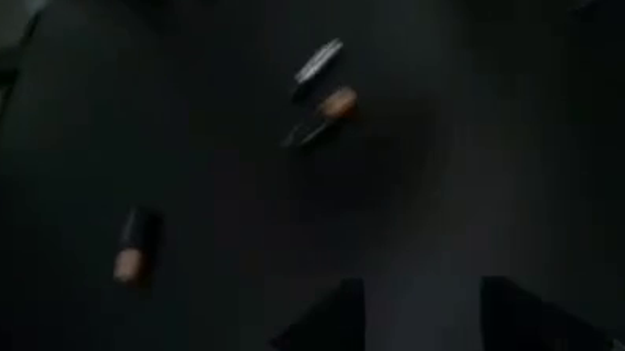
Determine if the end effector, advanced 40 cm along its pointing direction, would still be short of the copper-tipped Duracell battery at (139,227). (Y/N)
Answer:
N.
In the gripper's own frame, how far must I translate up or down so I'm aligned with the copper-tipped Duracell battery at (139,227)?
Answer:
Down: 6.7 cm.
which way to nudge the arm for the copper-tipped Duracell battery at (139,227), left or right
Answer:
Left.
